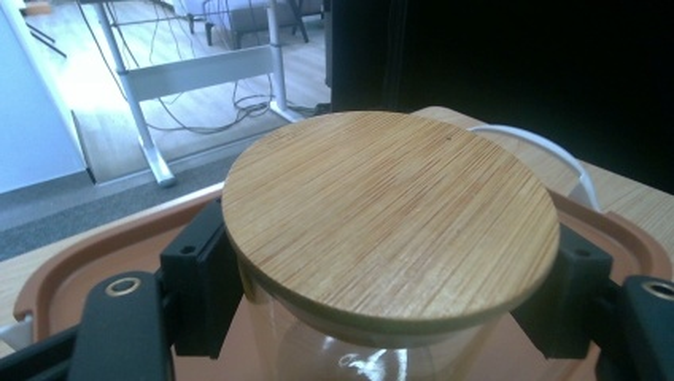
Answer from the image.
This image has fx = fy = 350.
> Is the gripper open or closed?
It is partly open, with its dark fingers spread to either side of the container.
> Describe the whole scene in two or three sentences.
A clear container with a round lid stands over a brownish-orange tray, with dark gripper parts on either side of it. The tray rests on a light wood-look surface with a white cable nearby. In the background are a white metal stand, loose cables on a pale floor, and some seating.
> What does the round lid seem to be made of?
It seems to be made of wood or bamboo.
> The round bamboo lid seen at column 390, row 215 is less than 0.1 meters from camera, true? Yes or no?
Yes
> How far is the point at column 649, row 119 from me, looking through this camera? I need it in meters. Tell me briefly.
About 0.74 meters.
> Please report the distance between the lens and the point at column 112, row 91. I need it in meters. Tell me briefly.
Maybe 2.39 meters.
